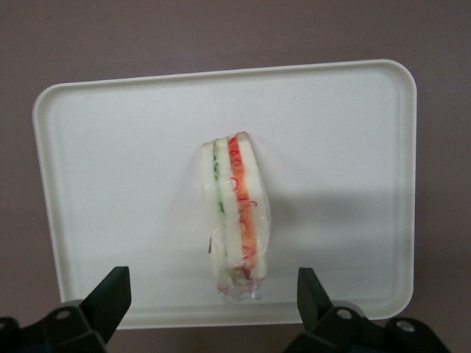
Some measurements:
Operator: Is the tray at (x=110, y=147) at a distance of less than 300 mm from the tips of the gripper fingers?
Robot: Yes
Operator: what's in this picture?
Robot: a wrapped sandwich lies on a white tray on a brownish surface, with two black gripper fingers at the bottom of the view.
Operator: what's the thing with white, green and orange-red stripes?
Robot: it looks like a sandwich in clear plastic wrap.
